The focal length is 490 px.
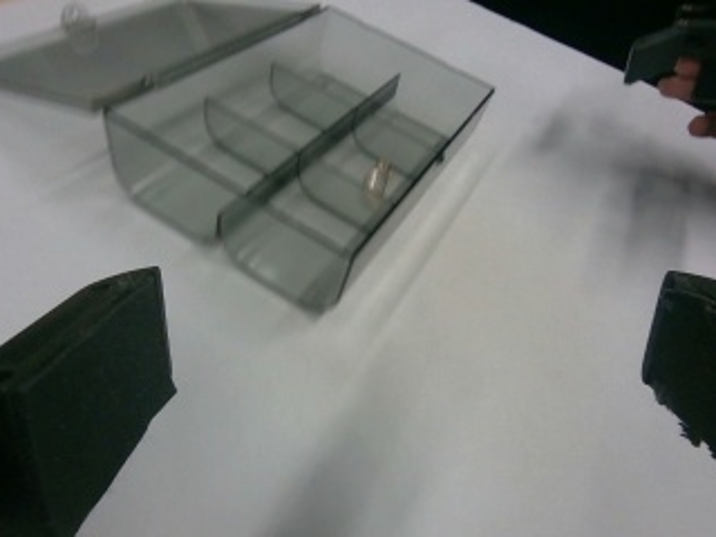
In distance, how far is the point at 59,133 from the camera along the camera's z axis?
0.247 meters

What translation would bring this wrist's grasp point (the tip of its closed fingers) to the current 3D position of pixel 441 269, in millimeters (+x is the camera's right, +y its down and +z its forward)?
(33, -7, 138)

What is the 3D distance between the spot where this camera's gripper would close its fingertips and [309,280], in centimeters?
9.2

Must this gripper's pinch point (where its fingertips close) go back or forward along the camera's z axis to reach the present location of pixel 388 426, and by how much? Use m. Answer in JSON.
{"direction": "forward", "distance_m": 0.076}

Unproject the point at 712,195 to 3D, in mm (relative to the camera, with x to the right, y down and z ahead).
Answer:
(278, -57, 376)

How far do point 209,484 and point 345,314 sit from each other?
89 millimetres

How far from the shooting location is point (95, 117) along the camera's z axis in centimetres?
26.1

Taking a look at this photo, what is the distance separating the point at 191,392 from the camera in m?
0.179

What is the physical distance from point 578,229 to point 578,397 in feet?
0.406

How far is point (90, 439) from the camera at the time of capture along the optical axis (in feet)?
0.222

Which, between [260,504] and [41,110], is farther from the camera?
[41,110]

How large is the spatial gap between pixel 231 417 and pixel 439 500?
0.081 metres

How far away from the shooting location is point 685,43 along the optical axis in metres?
0.293

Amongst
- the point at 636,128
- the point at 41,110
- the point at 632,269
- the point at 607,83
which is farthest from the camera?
the point at 607,83

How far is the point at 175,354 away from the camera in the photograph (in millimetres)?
187

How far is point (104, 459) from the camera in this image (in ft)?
0.232

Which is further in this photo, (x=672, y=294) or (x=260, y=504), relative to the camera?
(x=260, y=504)

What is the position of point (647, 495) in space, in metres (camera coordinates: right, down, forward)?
(0.119, 0.094, 0.198)

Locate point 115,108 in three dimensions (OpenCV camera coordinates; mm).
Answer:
(-102, -67, 204)

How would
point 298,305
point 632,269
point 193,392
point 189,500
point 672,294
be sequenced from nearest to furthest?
1. point 672,294
2. point 189,500
3. point 193,392
4. point 298,305
5. point 632,269

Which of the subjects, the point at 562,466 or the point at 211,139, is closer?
the point at 562,466

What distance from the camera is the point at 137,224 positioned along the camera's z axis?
22.3cm

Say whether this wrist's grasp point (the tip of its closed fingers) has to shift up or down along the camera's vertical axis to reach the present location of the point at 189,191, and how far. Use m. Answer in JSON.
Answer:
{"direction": "up", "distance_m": 0.040}

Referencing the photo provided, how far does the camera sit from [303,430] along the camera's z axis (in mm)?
180

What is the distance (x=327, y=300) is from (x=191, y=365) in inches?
2.34

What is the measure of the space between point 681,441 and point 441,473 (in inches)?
4.79

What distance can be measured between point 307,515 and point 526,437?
96mm
